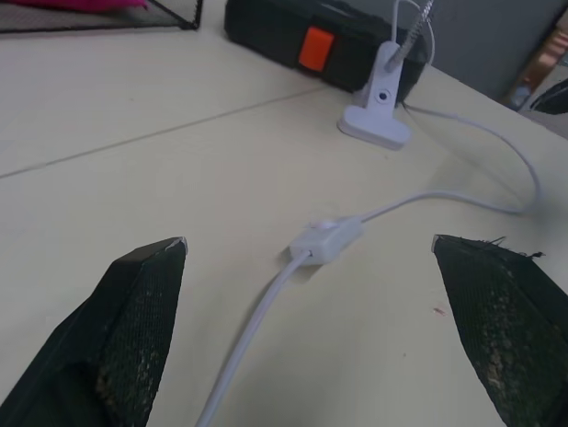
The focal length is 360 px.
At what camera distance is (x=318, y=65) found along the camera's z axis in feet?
1.31

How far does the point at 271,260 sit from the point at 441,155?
26.1cm

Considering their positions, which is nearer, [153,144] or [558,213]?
[153,144]

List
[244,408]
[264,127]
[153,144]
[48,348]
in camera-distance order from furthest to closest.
[264,127] → [153,144] → [244,408] → [48,348]

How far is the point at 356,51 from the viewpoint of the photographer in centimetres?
38.2

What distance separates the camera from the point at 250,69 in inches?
15.41

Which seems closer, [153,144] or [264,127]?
[153,144]

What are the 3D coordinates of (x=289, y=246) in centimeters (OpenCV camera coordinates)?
(0.3, 1.9, 20.8)

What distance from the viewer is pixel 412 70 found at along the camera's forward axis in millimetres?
386

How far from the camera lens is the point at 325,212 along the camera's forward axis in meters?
0.26

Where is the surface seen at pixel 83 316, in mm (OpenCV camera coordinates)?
(-34, 18, 61)

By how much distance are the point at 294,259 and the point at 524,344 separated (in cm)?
14.2

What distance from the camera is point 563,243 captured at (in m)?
0.33

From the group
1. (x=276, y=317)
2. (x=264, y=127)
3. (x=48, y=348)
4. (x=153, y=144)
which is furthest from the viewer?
(x=264, y=127)

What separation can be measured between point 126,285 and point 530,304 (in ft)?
0.24

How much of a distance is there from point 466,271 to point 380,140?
28.5 cm

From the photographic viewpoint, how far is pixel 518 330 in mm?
68

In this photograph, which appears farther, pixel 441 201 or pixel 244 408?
pixel 441 201

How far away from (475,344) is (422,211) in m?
0.23

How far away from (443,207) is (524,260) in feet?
0.83

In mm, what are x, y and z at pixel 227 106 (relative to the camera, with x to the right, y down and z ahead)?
(-51, -96, 324)

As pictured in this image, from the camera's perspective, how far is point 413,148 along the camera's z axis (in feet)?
1.24

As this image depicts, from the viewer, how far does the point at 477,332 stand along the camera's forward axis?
0.266ft
